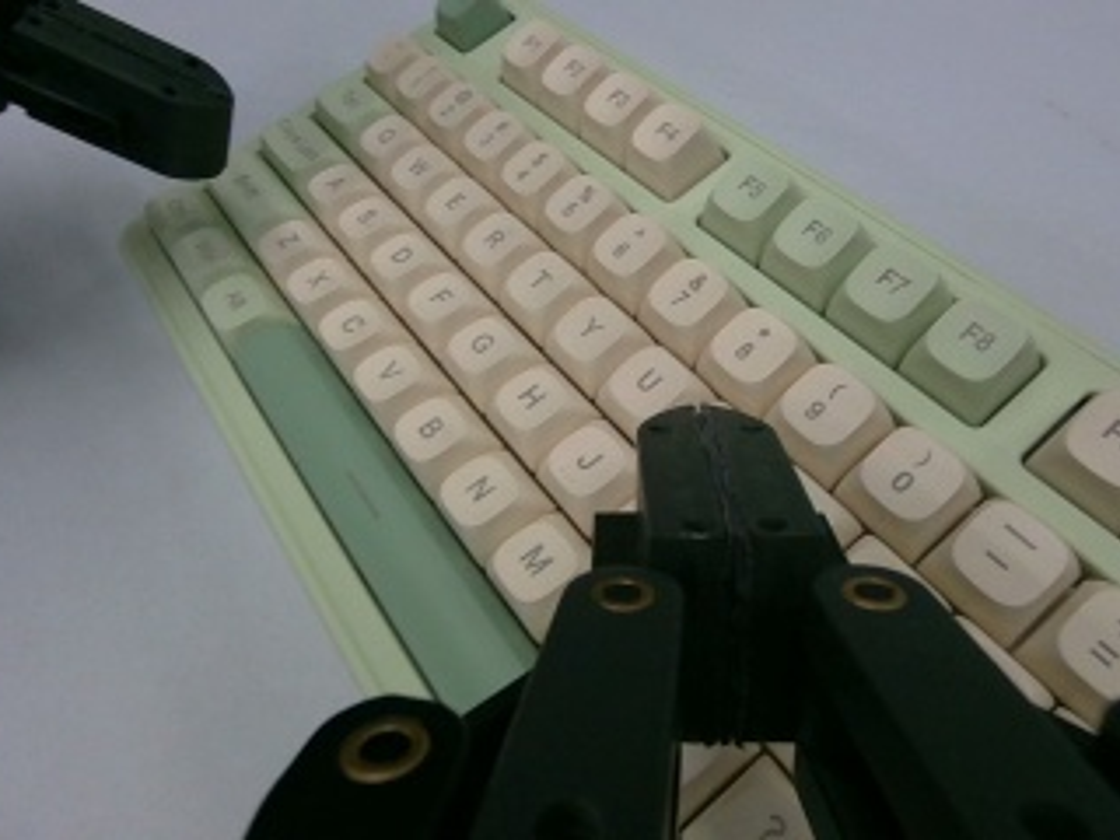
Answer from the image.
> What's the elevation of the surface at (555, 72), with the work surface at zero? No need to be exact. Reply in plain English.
Its height is 37 mm.
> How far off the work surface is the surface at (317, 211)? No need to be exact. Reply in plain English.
It's 27 mm up.
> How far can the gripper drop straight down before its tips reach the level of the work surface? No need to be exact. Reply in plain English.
The tips are 53 mm up.
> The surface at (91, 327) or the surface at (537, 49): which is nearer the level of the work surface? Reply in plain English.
It's the surface at (91, 327).
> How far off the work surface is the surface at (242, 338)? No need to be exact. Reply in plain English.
It's 27 mm up.
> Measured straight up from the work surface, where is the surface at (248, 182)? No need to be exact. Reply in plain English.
Its height is 29 mm.
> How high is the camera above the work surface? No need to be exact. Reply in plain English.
It's 151 mm up.
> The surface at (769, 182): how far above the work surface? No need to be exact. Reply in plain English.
Its height is 39 mm.
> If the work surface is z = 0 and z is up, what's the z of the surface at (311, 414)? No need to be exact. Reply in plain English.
It's 27 mm up.
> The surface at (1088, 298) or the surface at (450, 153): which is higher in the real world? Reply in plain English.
It's the surface at (450, 153).
